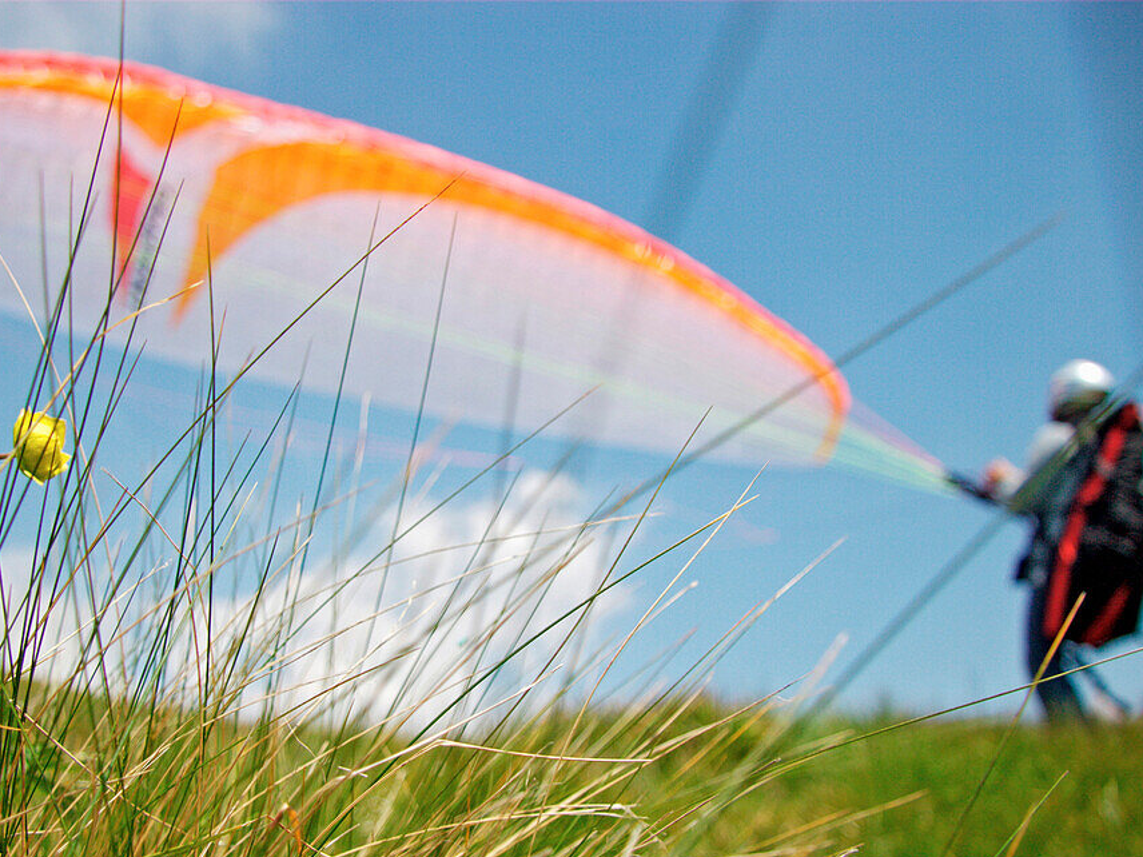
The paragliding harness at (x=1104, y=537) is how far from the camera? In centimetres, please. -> around 470.8 centimetres
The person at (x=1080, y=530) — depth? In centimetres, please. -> around 467.3 centimetres
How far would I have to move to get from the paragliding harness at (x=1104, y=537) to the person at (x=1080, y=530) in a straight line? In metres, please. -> around 0.146 metres
